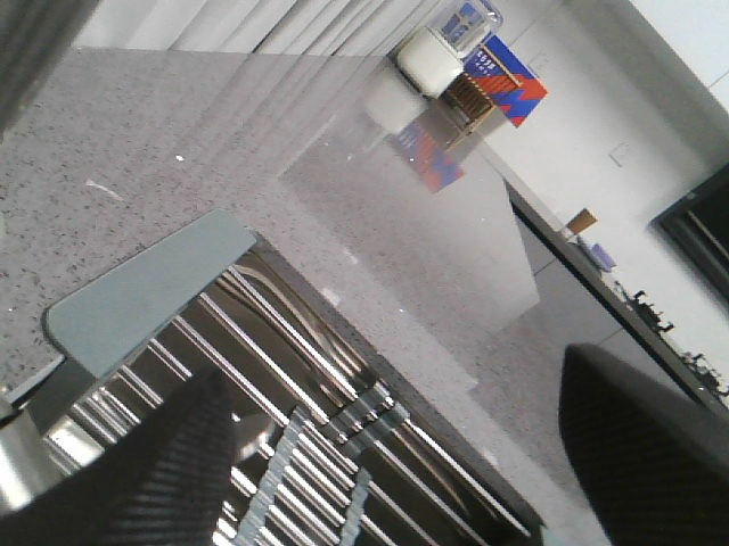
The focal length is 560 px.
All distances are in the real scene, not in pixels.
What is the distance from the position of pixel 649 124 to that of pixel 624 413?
2.79 meters

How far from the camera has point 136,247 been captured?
30.7 cm

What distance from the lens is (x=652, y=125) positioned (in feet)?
8.19

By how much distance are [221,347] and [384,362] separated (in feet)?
0.41

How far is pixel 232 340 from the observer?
1.376 feet

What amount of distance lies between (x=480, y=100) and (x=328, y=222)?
2017 millimetres

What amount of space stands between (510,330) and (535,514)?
0.33 meters

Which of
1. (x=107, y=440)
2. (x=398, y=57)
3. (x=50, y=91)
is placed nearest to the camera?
(x=107, y=440)

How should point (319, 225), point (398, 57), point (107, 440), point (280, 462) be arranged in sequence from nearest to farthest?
point (107, 440), point (280, 462), point (319, 225), point (398, 57)

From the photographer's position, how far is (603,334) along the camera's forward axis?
2258mm

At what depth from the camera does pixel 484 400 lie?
1.724 feet

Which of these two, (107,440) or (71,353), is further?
(107,440)

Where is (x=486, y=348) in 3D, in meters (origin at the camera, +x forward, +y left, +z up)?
(0.633, -0.152, -0.113)

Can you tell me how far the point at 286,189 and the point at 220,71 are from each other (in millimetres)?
175

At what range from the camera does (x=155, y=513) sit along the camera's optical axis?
0.210 feet

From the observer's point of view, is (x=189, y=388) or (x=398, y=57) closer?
(x=189, y=388)

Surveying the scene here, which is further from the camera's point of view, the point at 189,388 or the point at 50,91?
the point at 50,91

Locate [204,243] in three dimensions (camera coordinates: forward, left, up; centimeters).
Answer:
(35.4, 9.4, 0.3)

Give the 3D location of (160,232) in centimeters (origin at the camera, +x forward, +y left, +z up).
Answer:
(33.2, 11.4, 1.0)

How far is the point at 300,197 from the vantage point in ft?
1.73

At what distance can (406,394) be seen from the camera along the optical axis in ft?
1.43

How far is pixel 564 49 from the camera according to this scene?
2465 millimetres

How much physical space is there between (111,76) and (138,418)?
0.25 meters
